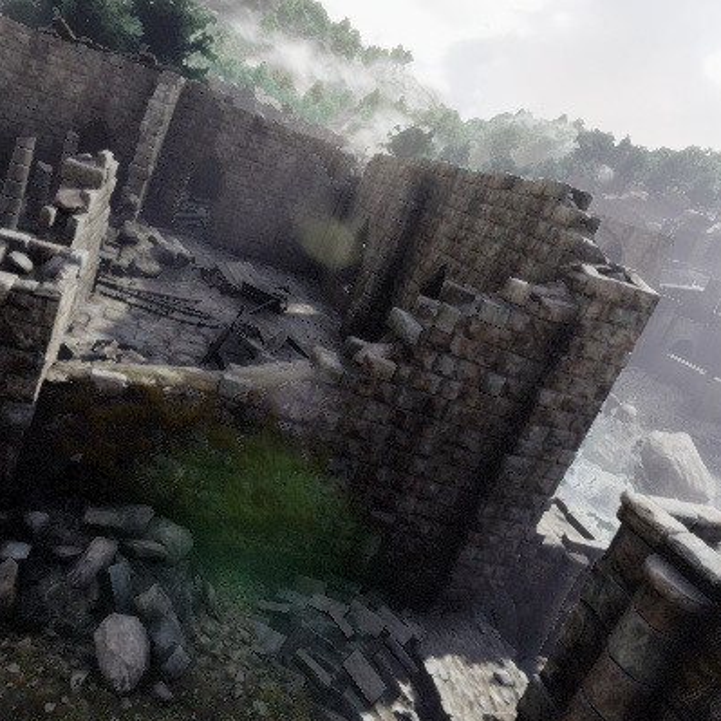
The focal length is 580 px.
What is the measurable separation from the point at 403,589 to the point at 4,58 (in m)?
25.9

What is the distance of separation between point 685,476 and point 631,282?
24014 millimetres

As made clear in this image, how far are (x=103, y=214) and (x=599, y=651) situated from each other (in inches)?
503

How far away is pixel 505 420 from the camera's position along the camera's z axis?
37.5ft

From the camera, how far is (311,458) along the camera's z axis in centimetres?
1081

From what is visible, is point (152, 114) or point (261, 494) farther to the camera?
point (152, 114)

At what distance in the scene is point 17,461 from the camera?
359 inches

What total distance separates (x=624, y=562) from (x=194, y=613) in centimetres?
655

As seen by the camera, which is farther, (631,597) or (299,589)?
(299,589)

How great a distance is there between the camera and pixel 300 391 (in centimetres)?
1025

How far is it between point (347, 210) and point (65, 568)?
21776 mm

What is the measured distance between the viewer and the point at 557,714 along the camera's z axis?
26.1ft

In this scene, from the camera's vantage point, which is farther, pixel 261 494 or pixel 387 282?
pixel 387 282

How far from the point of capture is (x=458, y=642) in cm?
1190

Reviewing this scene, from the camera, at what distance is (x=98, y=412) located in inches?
368

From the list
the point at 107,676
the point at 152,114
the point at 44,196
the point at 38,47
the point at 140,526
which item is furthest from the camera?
the point at 38,47

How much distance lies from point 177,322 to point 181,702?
10.1 metres

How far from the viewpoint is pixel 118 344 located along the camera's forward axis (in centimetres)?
1238

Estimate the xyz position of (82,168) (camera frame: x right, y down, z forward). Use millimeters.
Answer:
(-5391, -3713, 10463)

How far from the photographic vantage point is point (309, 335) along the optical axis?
1985 cm

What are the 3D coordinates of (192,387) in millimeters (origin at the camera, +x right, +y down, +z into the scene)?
(-2907, 433, 9803)

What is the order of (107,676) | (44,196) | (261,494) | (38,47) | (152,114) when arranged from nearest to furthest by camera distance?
(107,676), (261,494), (44,196), (152,114), (38,47)

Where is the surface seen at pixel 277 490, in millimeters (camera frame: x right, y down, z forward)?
(-1571, 2345, 10851)
